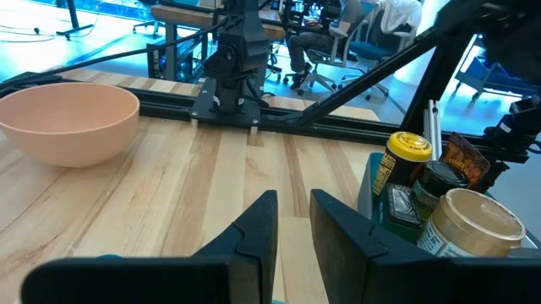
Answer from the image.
The side offset from the fingertips to the bowl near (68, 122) works out to 30 cm left.
Depth-wise, along the approach, the bowl lies in front of the fingers by 28 cm.
